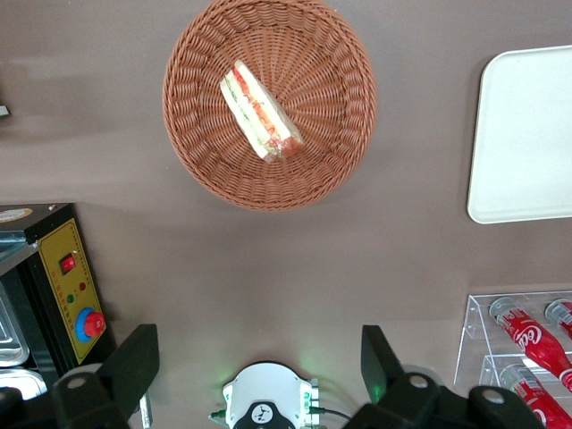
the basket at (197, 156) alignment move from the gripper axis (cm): left: 12.1; up: 8.5
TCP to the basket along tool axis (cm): 37.3
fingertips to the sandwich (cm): left: 2.1; up: 14.1; forward: 30.0
